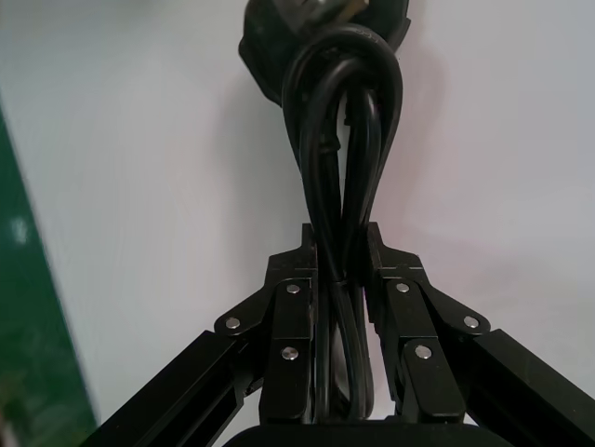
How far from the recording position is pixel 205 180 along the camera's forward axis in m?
0.23

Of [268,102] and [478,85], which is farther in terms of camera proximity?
[268,102]

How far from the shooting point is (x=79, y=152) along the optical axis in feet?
0.89

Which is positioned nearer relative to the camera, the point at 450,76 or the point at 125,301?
the point at 450,76

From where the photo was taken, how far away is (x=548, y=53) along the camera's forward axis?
0.14 m

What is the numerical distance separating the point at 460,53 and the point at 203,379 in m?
0.14

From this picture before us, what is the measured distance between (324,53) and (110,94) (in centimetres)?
16.5

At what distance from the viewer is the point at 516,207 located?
0.519ft

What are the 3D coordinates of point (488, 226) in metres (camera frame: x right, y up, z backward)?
(0.081, -0.001, -0.166)

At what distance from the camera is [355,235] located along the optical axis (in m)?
0.15

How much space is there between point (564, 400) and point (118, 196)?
0.26 meters

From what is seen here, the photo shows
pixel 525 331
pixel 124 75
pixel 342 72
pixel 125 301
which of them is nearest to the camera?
pixel 342 72

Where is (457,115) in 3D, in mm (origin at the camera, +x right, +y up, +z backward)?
(63, 42, -156)

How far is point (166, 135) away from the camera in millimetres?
231

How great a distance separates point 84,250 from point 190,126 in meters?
0.15

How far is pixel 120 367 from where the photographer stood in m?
0.33

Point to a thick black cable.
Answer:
(303, 149)

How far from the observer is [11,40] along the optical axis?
0.857 ft
